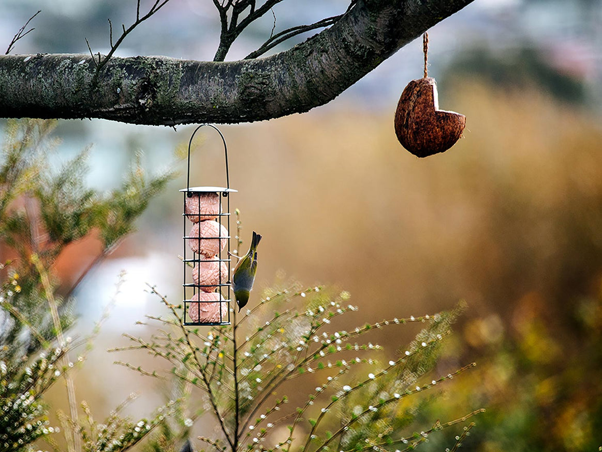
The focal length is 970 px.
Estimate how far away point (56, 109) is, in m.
1.222
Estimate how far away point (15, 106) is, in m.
1.230
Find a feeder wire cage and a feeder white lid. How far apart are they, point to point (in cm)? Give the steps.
Feeder wire cage: pixel (207, 249), depth ≈ 152.6 cm
Feeder white lid: pixel (207, 189), depth ≈ 148.5 cm
Gap in the image plane ≈ 9.0 cm
Depth gap = 152.6 - 148.5 = 4.1 cm
Total distance = √(gap in the image plane² + depth gap²) = √(9.0² + 4.1²) = 9.9 cm
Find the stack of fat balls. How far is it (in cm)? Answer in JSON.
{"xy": [212, 263], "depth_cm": 153.2}
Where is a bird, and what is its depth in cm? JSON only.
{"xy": [246, 272], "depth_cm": 142.1}
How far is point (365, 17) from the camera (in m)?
1.101
